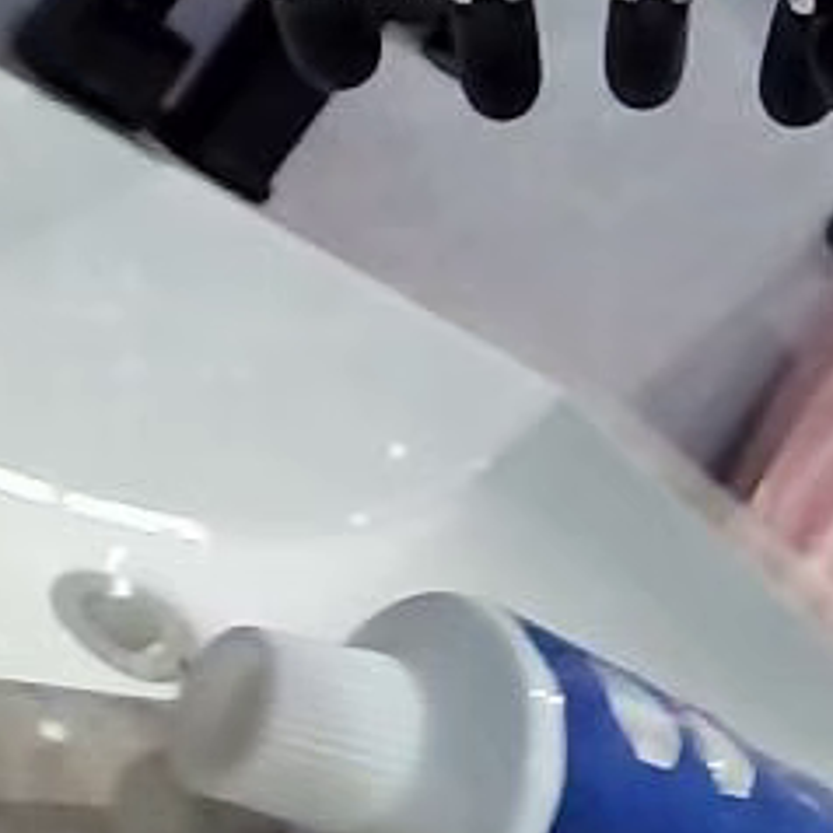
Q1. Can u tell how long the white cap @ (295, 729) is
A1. It measures roughly 2.1 cm.

